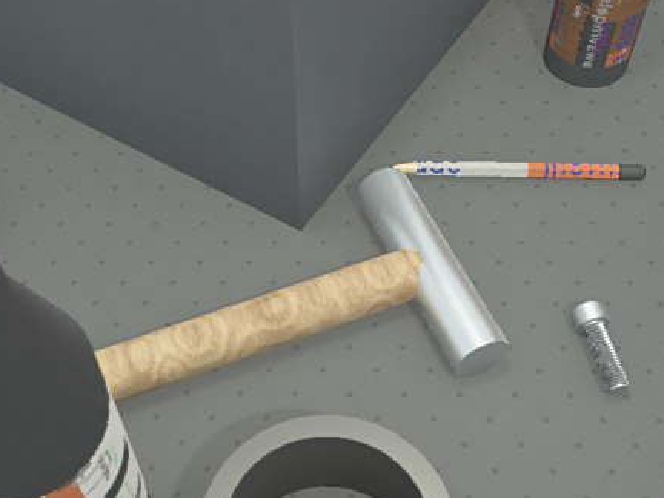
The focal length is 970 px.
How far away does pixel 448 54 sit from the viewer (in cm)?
57.3

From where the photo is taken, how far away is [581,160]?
1.714ft

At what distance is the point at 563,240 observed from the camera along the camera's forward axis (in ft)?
1.607

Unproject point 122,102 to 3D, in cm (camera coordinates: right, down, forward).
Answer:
(-10.9, -7.6, 50.1)

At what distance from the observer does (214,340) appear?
426 millimetres

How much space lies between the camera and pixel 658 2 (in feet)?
1.969

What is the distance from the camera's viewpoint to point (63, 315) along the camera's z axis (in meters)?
0.285

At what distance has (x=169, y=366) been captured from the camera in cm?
42.2

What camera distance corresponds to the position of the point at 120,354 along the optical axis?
0.420m

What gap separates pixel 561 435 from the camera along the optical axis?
16.71 inches
